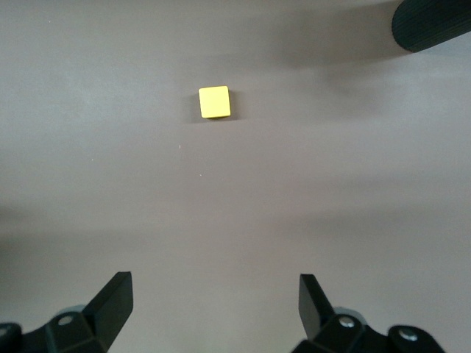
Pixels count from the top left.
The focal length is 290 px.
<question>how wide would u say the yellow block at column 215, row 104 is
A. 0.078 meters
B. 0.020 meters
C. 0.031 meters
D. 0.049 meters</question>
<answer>D</answer>
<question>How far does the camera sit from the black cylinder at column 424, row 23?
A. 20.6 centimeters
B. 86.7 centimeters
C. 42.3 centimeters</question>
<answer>C</answer>
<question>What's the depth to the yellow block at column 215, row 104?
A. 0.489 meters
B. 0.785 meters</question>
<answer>A</answer>
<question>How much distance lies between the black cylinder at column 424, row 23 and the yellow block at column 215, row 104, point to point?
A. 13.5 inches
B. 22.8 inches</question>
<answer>A</answer>
